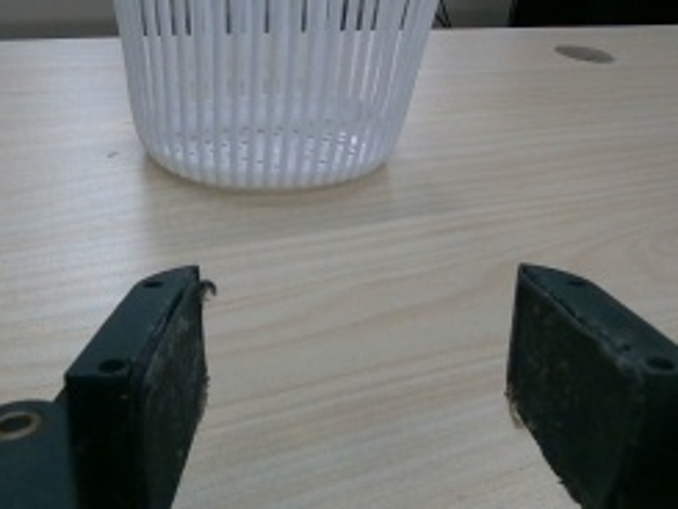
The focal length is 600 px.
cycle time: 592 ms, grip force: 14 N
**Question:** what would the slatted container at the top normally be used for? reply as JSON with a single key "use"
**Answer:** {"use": "holding or storing items"}

**Question:** quick check: the spot at pixel (217, 419) or the basket near (275, 59) closer to cam? Format: JSON
**Answer:** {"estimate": "spot at pixel (217, 419)"}

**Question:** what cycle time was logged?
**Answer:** 592 ms

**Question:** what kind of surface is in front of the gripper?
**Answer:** light wood-grain tabletop

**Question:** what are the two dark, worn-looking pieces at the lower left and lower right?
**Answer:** the gripper's fingers

**Question:** Estimate how far from the lens the spot at pixel (29, 4) is. Use mm. Format: JSON
**Answer:** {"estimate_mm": 1419}

**Question:** How far is the spot at pixel (369, 316) located from the basket near (275, 59) (mm)? Format: JSON
**Answer:** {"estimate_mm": 104}

**Question:** As seen in the photo, which lies farther from the camera: the spot at pixel (12, 23) or the spot at pixel (383, 26)? Format: JSON
**Answer:** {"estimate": "spot at pixel (12, 23)"}

